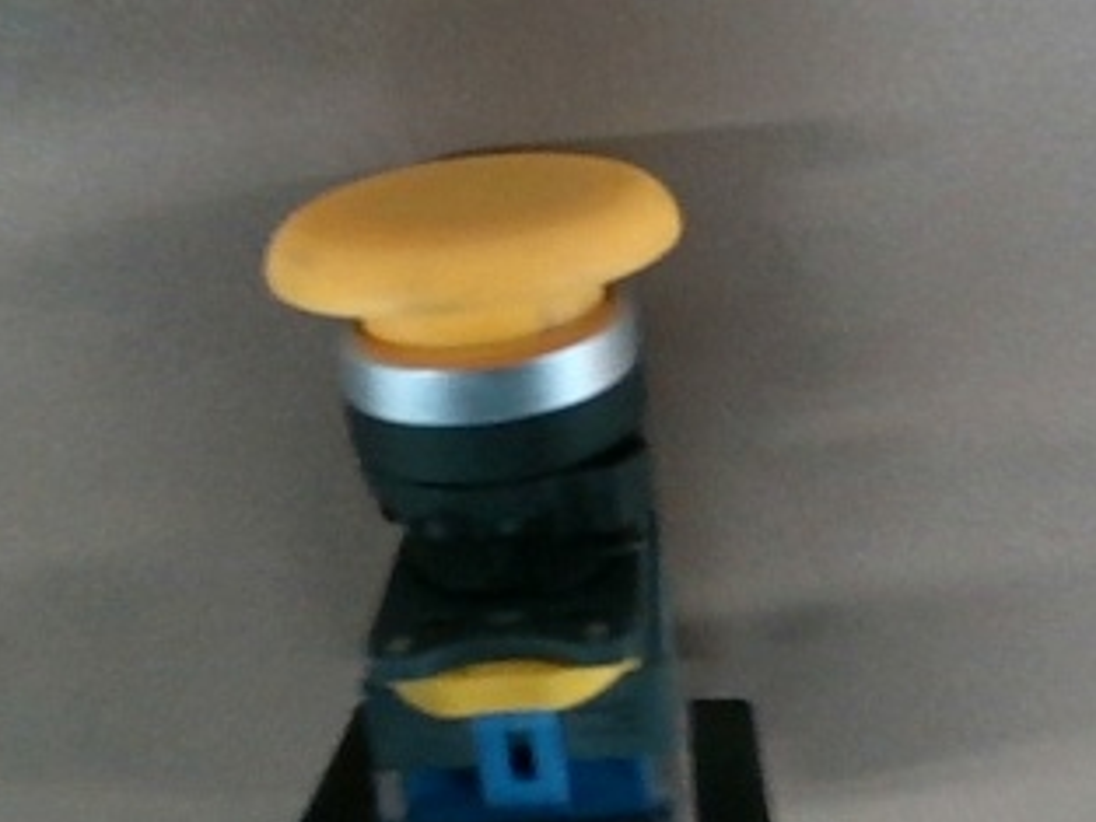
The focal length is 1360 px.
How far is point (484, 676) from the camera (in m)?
0.123
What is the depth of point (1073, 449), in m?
0.156
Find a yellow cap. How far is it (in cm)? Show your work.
Location: (467, 243)
Opposite edges: (263, 271), (682, 233)
Size in pixels = √((682 − 263)² + (271 − 233)²) = 421 px
Physical size ≈ 4.0 cm
Depth = focal length × physical size ÷ size in pixels = 1360 × 4.0 ÷ 421 = 12.9 cm
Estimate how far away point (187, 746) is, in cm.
16.9
